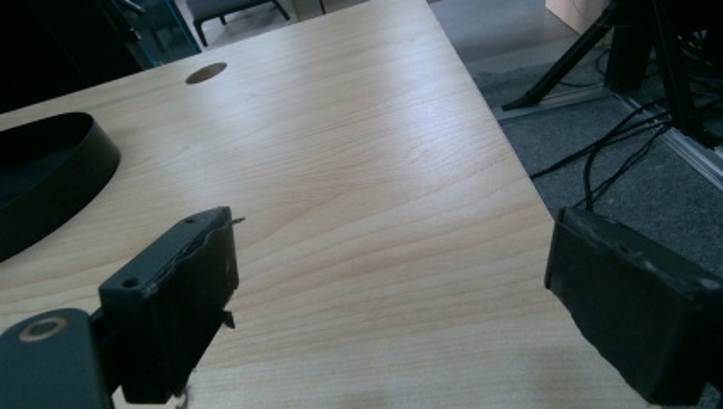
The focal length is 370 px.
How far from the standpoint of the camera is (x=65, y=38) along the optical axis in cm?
118.5

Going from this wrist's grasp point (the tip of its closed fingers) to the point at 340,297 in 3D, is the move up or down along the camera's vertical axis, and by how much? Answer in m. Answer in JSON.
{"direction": "down", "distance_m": 0.029}

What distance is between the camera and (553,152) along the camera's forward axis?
1.231 metres

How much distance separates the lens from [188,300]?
73 millimetres

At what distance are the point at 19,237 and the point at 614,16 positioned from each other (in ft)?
5.187

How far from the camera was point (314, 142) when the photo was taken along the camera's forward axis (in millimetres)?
243

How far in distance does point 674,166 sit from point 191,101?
4.195 feet

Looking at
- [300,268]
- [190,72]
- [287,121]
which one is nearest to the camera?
[300,268]

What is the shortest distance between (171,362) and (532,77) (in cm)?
172.3

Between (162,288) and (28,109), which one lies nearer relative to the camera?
(162,288)

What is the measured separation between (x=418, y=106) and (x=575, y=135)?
49.36 inches

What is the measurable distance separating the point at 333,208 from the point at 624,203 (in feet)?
3.652

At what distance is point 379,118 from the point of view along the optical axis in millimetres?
243

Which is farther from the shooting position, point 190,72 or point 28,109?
point 28,109

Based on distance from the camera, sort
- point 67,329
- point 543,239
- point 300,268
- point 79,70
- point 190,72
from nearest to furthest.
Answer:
point 67,329
point 543,239
point 300,268
point 190,72
point 79,70

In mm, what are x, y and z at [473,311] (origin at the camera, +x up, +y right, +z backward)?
(-38, 40, -132)

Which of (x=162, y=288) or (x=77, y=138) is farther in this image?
(x=77, y=138)

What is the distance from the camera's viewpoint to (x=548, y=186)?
3.718ft

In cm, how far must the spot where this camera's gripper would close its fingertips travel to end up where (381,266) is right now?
4.8

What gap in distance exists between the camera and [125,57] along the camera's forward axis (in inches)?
53.52

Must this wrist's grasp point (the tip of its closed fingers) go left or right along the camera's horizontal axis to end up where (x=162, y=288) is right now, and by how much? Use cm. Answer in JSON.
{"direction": "left", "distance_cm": 4.4}

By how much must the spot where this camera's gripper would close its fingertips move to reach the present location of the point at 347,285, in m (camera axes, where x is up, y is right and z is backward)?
(-0.025, -0.014, -0.042)

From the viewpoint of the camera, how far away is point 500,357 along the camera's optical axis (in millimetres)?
118

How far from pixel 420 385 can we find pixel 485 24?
7.393ft

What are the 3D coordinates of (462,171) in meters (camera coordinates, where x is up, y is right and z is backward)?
(0.017, 0.052, -0.186)

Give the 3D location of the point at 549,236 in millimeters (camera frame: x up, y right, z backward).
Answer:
(-12, 75, -146)

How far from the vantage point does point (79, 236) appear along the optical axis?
0.236 metres
